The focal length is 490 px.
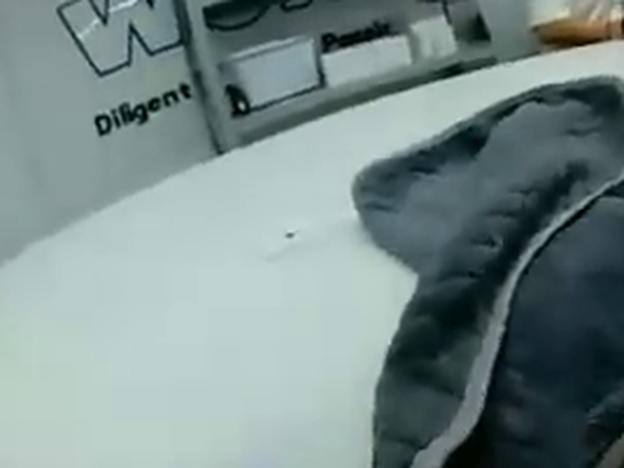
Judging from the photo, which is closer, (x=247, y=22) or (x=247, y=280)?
(x=247, y=280)

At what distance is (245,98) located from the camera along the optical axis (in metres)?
2.250

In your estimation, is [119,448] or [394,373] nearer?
[394,373]

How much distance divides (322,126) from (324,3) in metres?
2.044

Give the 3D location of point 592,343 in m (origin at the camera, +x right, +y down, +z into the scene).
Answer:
(0.099, 0.039, 0.152)

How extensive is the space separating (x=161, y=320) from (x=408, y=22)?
2871 millimetres

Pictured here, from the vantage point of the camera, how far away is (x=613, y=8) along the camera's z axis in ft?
4.198

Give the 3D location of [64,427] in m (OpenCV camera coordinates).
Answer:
(-0.157, 0.109, 0.257)

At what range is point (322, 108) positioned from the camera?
8.766 ft

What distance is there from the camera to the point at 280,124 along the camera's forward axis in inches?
103.38

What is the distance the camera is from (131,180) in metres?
2.497

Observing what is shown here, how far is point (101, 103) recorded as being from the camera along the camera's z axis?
235.5 cm

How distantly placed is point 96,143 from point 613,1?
2.375 m

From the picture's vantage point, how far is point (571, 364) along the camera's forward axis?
0.152 m

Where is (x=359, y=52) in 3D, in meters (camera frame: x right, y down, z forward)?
(0.200, -0.890, 2.311)

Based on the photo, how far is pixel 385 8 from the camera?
8.945 feet

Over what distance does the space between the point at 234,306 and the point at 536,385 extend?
0.214 m

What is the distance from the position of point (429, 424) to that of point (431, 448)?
0.013 meters

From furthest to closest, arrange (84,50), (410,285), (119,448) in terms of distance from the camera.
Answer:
(84,50) → (410,285) → (119,448)

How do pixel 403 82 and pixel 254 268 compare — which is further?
pixel 403 82

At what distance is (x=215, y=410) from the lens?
8.91 inches

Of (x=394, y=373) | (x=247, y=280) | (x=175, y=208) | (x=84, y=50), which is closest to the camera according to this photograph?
(x=394, y=373)
